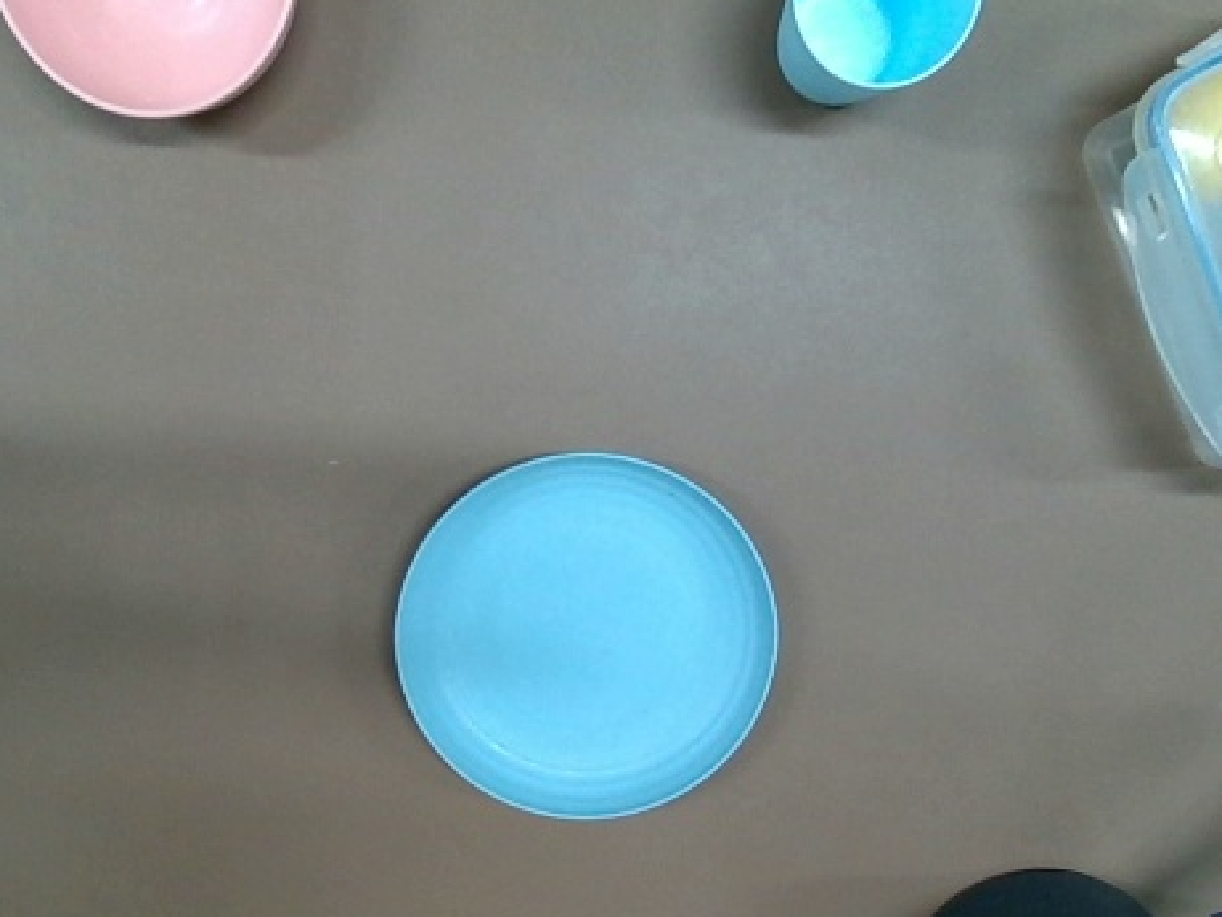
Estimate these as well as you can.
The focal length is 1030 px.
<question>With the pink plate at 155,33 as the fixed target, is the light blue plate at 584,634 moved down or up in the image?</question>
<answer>Up</answer>
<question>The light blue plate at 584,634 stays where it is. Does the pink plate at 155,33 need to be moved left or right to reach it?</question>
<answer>Right</answer>
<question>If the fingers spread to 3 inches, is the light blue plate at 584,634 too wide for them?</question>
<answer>Yes</answer>
